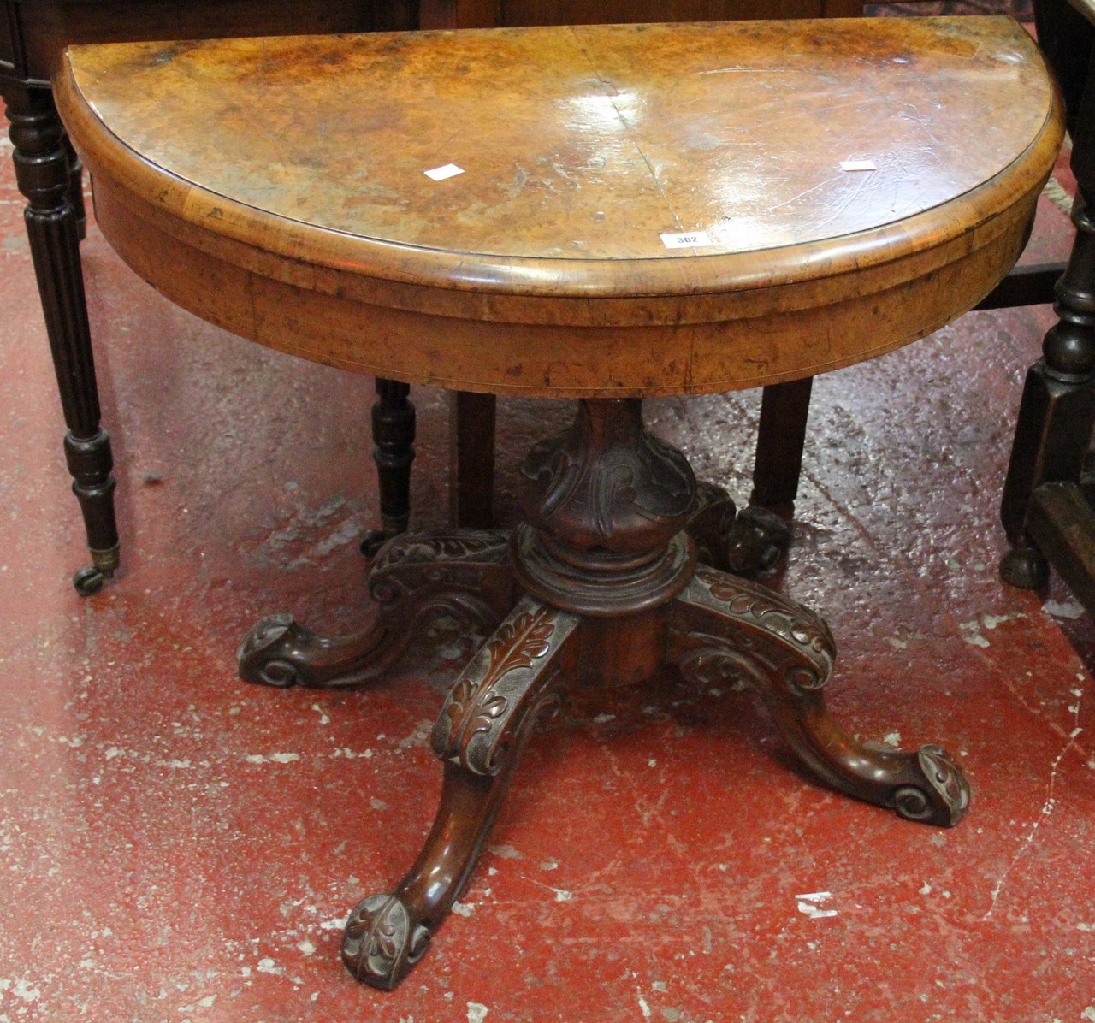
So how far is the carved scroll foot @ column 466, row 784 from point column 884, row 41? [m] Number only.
0.80
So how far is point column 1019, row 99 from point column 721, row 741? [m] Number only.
0.75
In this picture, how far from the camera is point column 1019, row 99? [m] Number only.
2.02
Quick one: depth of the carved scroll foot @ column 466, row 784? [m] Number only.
2.16
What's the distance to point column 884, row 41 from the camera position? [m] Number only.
2.13
